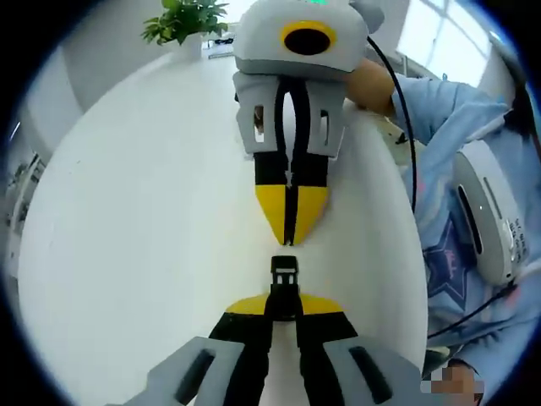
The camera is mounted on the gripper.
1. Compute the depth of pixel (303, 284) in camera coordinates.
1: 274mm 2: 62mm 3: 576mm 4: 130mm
4: 130mm
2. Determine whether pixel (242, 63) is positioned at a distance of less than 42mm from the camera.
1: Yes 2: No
2: No
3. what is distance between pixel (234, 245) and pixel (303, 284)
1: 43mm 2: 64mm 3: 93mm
2: 64mm
